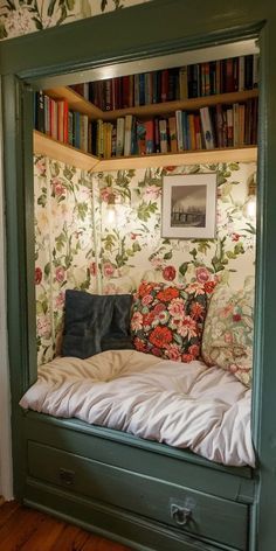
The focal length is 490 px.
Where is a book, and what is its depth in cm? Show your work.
Pixel: (128, 134)
Edges: (126, 154), (129, 114)
Span in the image = √((129 - 126)² + (154 - 114)²) = 40 px
Real span ≈ 23.5 cm
Distance = focal length × real span / span in the image = 490 × 23.5 / 40 = 287.9 cm
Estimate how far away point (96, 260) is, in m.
3.138
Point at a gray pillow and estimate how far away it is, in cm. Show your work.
Pixel: (96, 323)
Edges: (63, 337), (130, 308)
Span in the image = √((130 - 63)² + (337 - 308)²) = 73 px
Real span ≈ 41.0 cm
Distance = focal length × real span / span in the image = 490 × 41.0 / 73 = 275.2 cm
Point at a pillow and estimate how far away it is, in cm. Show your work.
Pixel: (229, 332)
Edges: (228, 287), (239, 379)
Span in the image = √((239 - 228)² + (379 - 287)²) = 93 px
Real span ≈ 47.9 cm
Distance = focal length × real span / span in the image = 490 × 47.9 / 93 = 252.4 cm
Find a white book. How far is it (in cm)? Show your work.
Pixel: (207, 128)
Edges: (204, 107), (209, 148)
Span in the image = √((209 - 204)² + (148 - 107)²) = 41 px
Real span ≈ 22.8 cm
Distance = focal length × real span / span in the image = 490 × 22.8 / 41 = 272.5 cm
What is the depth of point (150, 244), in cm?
301.1
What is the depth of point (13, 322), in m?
2.254
